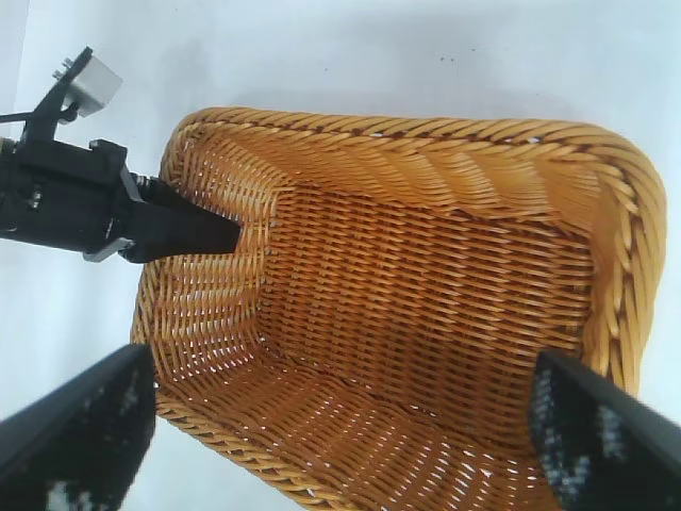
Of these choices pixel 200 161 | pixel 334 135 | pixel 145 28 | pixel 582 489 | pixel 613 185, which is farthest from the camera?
pixel 145 28

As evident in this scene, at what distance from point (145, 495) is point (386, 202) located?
0.359m

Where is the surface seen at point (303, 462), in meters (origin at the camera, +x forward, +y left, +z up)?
(0.274, 0.020, -0.108)

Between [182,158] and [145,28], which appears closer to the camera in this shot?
[182,158]

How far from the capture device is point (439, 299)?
12.08 inches

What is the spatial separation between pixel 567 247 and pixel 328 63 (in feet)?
0.690

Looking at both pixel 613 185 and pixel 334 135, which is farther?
pixel 334 135

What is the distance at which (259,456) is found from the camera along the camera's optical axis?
0.279 meters

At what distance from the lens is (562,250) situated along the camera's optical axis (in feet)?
0.890

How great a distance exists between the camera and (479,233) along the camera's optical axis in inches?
11.67

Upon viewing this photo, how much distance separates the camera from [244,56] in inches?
16.95

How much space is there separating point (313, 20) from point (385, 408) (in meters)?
0.273

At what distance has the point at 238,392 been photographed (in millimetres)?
341

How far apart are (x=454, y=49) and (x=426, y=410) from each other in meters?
0.215

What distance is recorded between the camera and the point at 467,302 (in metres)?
0.297

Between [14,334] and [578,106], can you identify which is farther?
[14,334]

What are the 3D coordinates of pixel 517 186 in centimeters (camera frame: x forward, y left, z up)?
(24.6, -8.0, 2.9)

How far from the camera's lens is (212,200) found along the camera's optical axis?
14.16 inches

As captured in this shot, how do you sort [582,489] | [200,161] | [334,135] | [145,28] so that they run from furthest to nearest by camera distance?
[145,28] > [200,161] > [334,135] > [582,489]

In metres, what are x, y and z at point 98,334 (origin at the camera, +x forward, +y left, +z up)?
(0.542, 0.244, -0.085)

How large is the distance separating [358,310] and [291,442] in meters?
0.090

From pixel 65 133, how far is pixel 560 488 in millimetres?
614

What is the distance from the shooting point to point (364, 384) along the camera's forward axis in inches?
13.26
